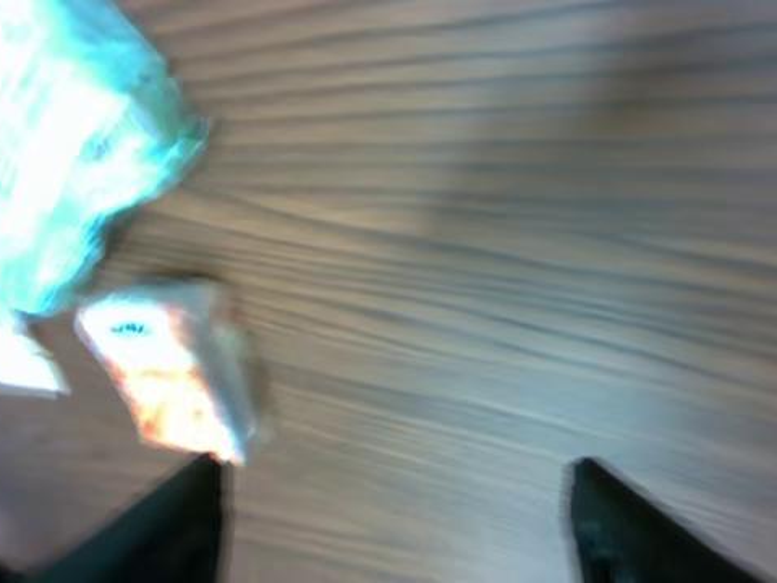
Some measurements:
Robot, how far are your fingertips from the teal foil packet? 15.7 cm
